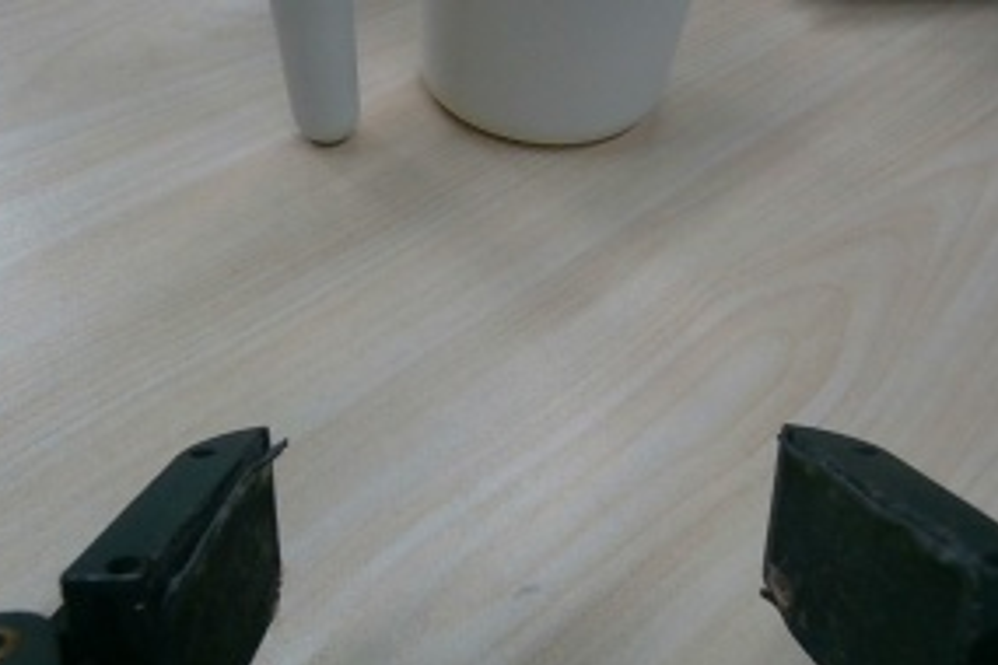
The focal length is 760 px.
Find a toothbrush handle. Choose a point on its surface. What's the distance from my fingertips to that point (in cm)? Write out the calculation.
Where the fingertips would meet: pixel (530, 470), depth: about 11.4 cm
Toothbrush handle: pixel (323, 89), depth: about 18.3 cm
Forward = object depth - fingertip depth = 18.3 - 11.4 = 6.9 cm
Right of the fingertips: about -4.4 cm
Down from the fingertips: about -8.8 cm
Straight-line distance = sqrt(forward^2 + right^2 + down^2) = sqrt(6.9^2 + (-4.4)^2 + (-8.8)^2) = 12.0 cm
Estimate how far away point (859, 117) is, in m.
0.223
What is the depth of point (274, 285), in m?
0.172
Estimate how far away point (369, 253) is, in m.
0.179
